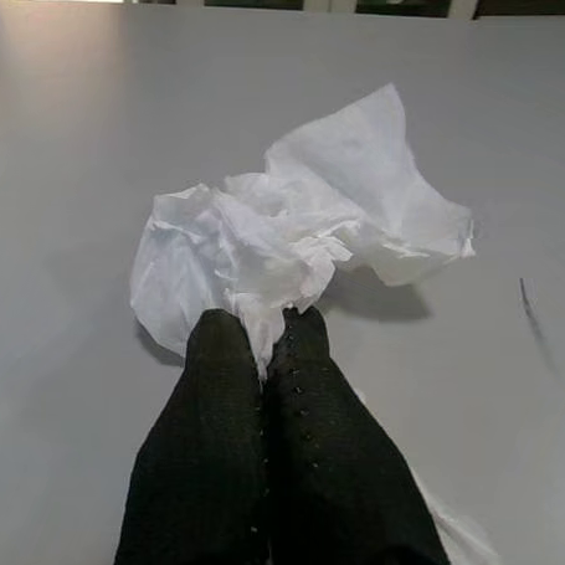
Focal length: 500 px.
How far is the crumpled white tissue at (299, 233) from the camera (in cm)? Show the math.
Physical span ≈ 8.1 cm
Opposite edges: (140, 324), (416, 167)
Span in pixels = √((416 - 140)² + (324 - 167)²) = 318 px
Distance = focal length × physical span / span in pixels = 500 × 8.1 / 318 = 12.7 cm
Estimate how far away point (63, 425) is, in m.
0.10
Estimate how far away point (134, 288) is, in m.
0.13
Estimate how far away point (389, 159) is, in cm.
12.7
